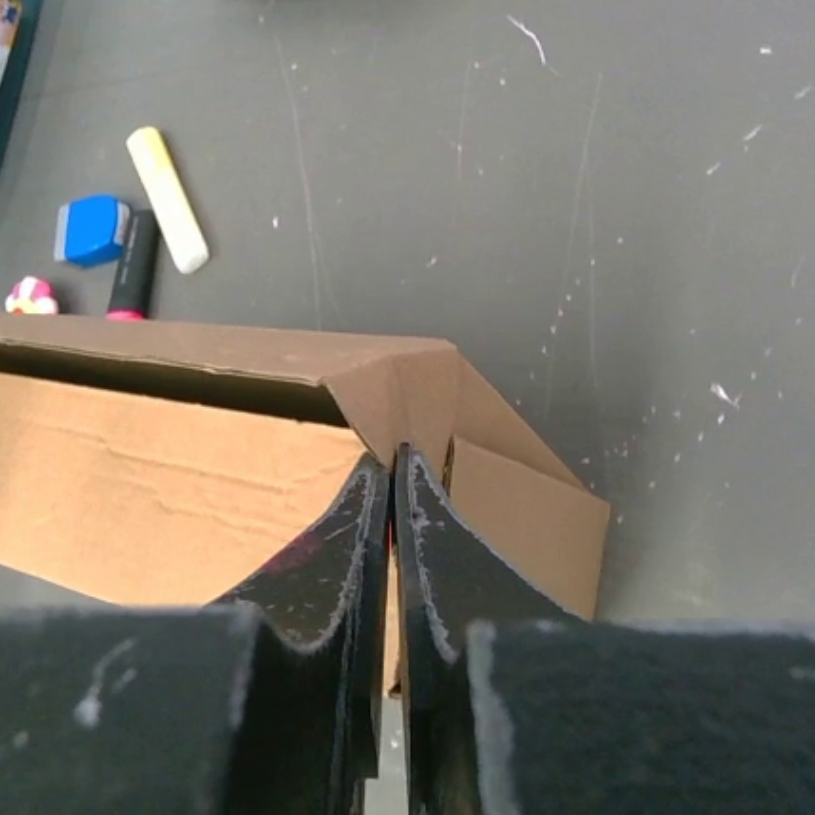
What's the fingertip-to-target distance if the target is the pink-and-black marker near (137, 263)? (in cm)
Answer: 38.5cm.
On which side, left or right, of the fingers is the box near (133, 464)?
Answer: For the box near (133, 464), it's left.
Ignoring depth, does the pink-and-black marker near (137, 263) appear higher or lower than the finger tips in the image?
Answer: The pink-and-black marker near (137, 263) is higher in the image.
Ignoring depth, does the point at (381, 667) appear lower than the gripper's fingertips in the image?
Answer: Yes.
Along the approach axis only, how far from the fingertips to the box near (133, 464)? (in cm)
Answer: Looks like 3.7cm.
